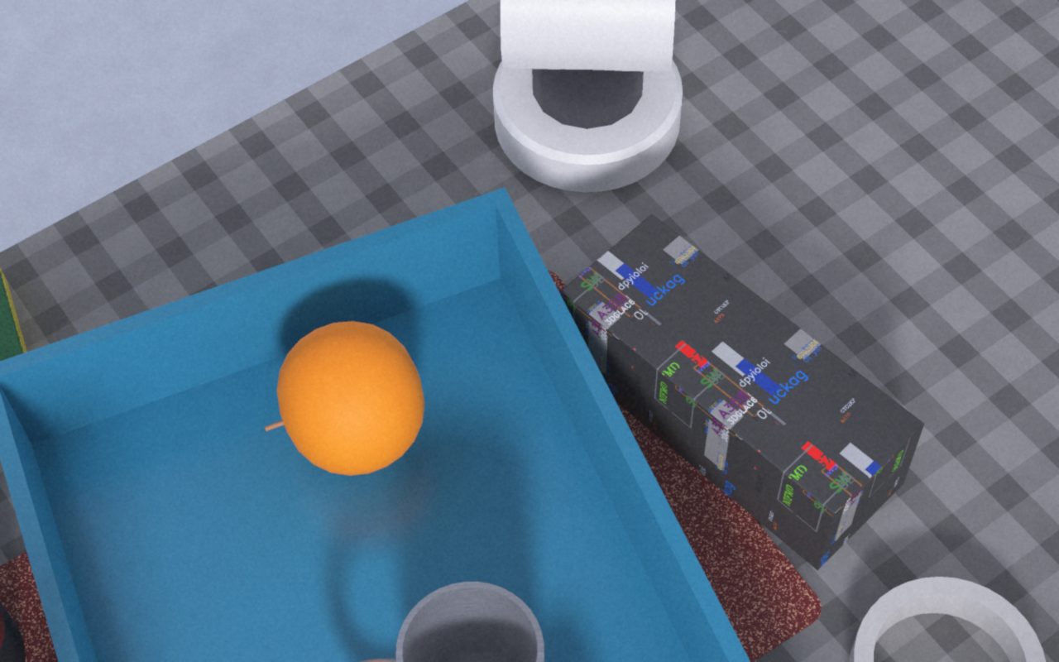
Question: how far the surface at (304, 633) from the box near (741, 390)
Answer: Straight-line distance, the surface at (304, 633) to the box near (741, 390): 10.2 inches.

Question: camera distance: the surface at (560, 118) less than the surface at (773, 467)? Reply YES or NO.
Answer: NO.

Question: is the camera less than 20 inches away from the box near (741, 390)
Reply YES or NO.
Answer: NO.

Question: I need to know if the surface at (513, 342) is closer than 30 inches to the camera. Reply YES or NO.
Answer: NO.

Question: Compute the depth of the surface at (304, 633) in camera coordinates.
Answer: The depth of the surface at (304, 633) is 35.7 inches.

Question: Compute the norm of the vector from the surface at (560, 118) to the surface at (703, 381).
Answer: The 3D distance between the surface at (560, 118) and the surface at (703, 381) comes to 8.6 inches.

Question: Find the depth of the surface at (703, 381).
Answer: The camera's distance to the surface at (703, 381) comes out to 35.6 inches.

